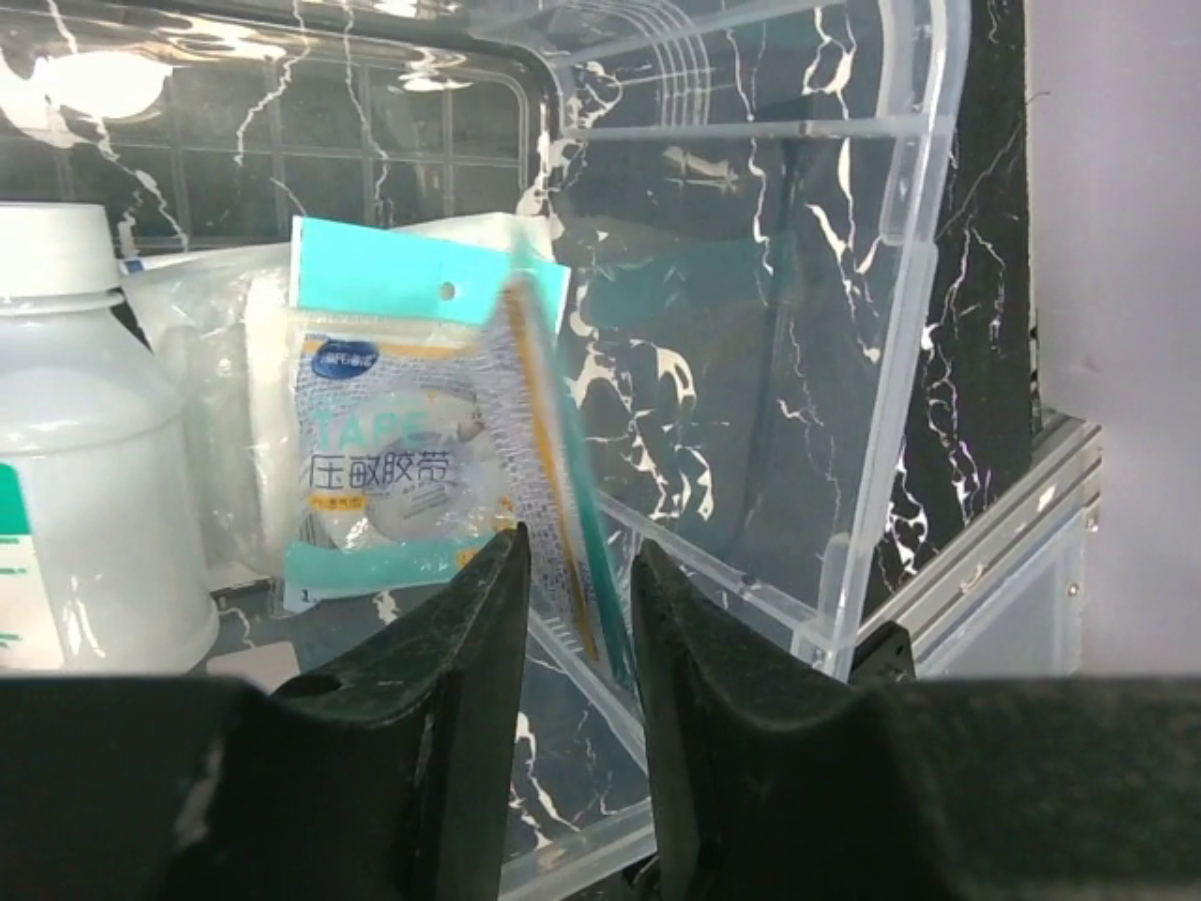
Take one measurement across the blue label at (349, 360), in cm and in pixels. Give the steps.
Physical size ≈ 1.5 cm
Edges: (312, 360), (376, 360)
Size in the image = 376 - 312 = 64 px
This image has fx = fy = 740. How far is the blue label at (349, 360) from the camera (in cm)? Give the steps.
Distance = focal length · physical size / size in the image = 740 · 1.5 / 64 = 17.3 cm
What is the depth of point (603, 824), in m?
0.328
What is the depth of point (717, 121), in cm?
16.2
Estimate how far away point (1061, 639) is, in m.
0.546
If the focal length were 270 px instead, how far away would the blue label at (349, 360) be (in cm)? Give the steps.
Distance = focal length · physical size / size in the image = 270 · 1.5 / 64 = 6.3 cm
